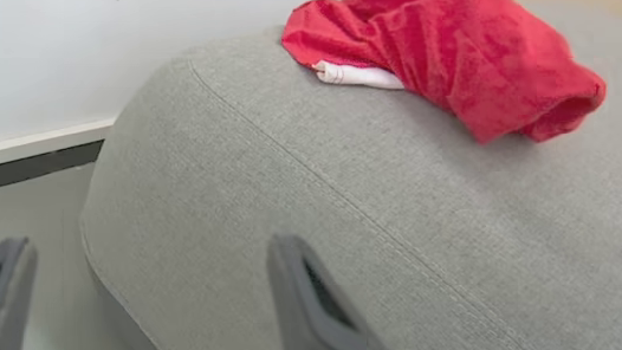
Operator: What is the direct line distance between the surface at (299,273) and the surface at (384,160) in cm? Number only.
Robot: 33.9
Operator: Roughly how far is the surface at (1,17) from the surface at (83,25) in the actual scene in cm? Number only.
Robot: 11.2
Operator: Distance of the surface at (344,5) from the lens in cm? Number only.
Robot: 55.4
